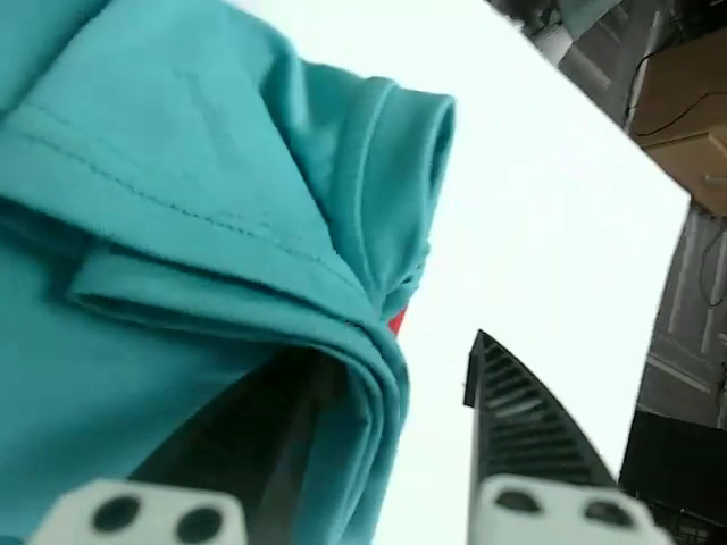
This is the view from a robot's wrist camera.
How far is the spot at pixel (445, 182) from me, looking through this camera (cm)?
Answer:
About 28.8 cm.
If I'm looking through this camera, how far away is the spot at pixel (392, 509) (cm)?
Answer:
Roughly 26.9 cm from the viewpoint.
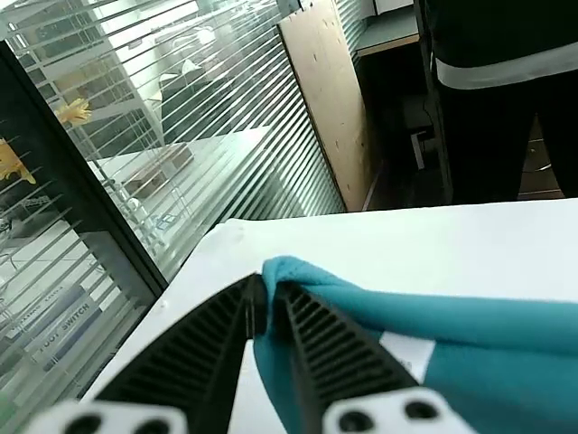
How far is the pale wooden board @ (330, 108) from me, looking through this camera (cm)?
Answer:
About 159.5 cm.
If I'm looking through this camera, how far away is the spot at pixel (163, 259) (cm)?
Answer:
Roughly 86.4 cm from the viewpoint.
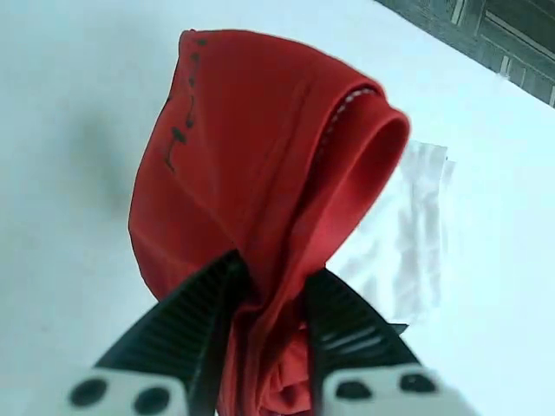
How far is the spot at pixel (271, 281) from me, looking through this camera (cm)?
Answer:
About 11.3 cm.
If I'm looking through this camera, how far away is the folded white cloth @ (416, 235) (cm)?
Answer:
Roughly 34.6 cm from the viewpoint.
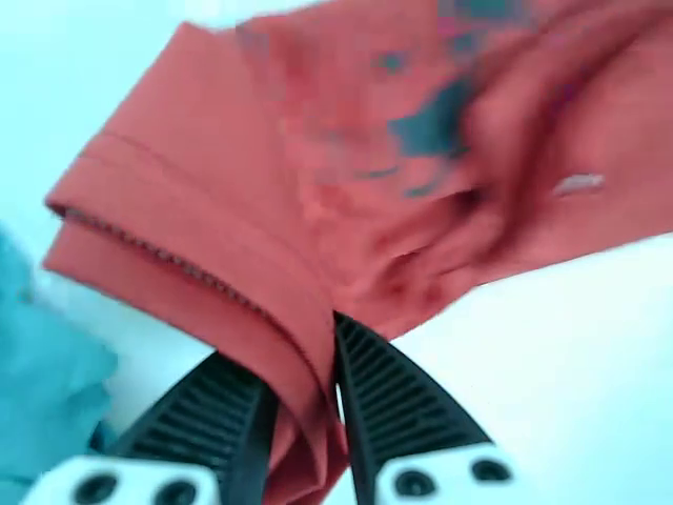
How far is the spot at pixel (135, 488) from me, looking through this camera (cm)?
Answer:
About 7.0 cm.
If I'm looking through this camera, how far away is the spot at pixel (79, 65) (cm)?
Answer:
Roughly 18.2 cm from the viewpoint.
